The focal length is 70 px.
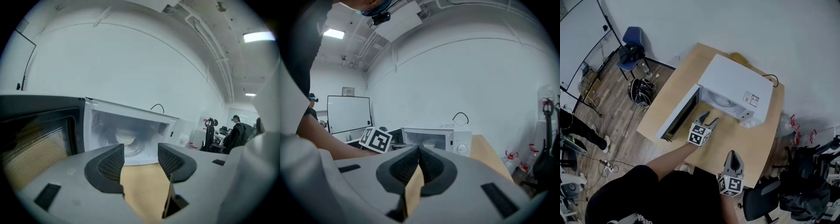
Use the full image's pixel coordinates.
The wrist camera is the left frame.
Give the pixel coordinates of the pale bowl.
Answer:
(125, 138)

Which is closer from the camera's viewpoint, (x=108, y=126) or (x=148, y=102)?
(x=108, y=126)

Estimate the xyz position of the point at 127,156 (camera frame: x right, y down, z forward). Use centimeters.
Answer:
(-5.3, 17.1, 21.8)

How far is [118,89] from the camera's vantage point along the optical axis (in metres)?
0.65

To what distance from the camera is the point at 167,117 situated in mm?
221

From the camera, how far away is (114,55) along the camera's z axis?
569 mm

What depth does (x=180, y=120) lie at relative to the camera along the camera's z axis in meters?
0.24

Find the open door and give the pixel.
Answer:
(39, 131)

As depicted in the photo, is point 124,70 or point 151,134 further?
point 124,70

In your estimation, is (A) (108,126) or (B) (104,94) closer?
(A) (108,126)

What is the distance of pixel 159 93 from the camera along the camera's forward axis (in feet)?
2.64

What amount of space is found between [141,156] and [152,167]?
7.5 cm

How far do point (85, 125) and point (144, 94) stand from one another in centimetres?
68.0

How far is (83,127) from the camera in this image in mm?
136

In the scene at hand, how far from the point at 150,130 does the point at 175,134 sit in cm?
16.2

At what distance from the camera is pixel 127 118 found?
1.480 feet

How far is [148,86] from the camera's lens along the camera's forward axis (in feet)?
2.46

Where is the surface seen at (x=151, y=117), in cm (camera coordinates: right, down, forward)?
(3.2, 1.9, 20.5)

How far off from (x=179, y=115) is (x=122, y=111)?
1.03 m
